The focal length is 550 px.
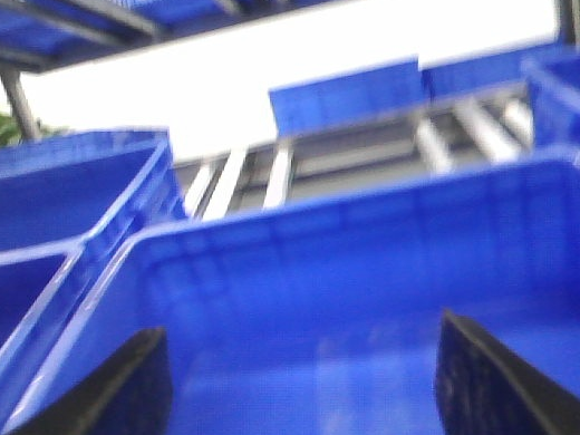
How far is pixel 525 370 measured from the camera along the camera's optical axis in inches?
3.51

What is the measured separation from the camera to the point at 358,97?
152.8 cm

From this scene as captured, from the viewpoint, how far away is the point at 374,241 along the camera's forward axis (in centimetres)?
52.8

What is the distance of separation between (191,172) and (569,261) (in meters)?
0.87

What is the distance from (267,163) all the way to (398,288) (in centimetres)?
70.3

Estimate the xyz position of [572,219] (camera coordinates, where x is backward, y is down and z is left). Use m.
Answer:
(-0.496, 0.001, -0.254)

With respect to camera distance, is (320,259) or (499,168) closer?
(499,168)

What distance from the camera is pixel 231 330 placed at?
588 mm

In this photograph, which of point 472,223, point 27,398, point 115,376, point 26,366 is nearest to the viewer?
point 115,376

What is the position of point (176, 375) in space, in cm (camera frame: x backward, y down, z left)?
(-56.2, 16.0, 11.5)

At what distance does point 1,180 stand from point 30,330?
541 mm

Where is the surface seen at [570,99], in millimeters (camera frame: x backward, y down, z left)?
(-608, -130, -309)

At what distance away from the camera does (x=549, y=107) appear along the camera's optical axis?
2.205ft

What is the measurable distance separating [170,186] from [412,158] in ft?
1.87

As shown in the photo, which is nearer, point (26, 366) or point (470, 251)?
point (26, 366)

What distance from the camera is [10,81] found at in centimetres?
211.6

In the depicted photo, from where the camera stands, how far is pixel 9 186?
0.90 meters

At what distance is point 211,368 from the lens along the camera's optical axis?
0.59 metres

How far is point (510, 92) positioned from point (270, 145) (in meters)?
0.52

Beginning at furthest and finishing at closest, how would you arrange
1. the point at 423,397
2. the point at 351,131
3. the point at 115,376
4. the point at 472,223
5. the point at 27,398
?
the point at 351,131 > the point at 472,223 > the point at 423,397 > the point at 27,398 > the point at 115,376

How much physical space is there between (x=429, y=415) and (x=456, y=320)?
1.291 ft

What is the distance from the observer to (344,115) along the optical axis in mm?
1546
